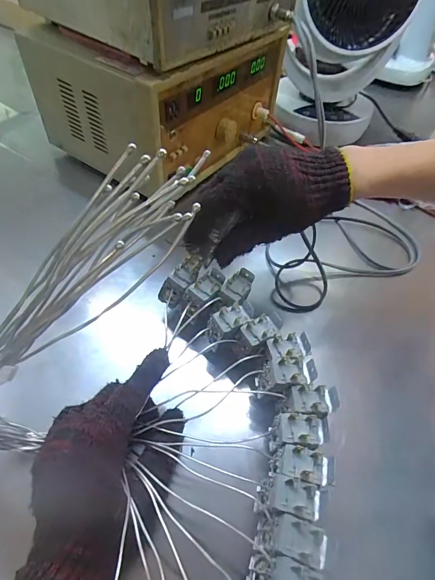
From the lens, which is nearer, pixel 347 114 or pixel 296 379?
pixel 296 379

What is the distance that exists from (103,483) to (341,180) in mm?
311

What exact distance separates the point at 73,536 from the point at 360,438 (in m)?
0.43

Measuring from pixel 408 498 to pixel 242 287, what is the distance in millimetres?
390

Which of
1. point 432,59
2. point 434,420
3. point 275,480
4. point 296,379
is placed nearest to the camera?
point 275,480

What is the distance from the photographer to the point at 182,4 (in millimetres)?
362

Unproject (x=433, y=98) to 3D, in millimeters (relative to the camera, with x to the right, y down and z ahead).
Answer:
(548, -486, 897)

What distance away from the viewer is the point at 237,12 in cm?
43.4

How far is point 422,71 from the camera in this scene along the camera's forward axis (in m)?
0.87

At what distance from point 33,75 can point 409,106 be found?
2.745 ft

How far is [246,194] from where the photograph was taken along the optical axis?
0.32 m

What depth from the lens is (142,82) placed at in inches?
15.25

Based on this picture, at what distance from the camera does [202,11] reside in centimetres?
38.8

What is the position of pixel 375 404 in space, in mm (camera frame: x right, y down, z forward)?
(242, 175, 541)

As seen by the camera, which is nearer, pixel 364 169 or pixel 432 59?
pixel 364 169

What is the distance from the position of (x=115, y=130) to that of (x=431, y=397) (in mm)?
592

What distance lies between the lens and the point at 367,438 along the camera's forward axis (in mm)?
527

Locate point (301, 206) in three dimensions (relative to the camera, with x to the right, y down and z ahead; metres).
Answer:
(0.078, -0.077, 0.329)

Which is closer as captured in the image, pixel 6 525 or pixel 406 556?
pixel 6 525

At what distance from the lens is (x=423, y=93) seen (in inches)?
34.85

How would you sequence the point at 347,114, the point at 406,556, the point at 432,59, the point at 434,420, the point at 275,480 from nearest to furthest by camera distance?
the point at 275,480
the point at 406,556
the point at 434,420
the point at 347,114
the point at 432,59

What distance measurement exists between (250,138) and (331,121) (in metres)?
0.15

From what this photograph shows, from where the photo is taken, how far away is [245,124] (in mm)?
685
